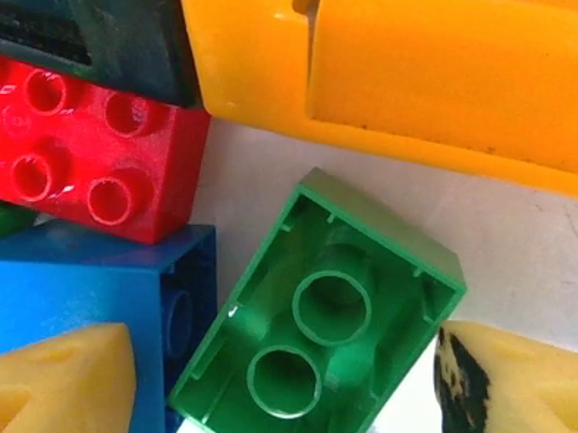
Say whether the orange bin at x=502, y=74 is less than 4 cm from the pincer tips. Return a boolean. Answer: False
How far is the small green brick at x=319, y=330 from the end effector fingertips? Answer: About 8 mm
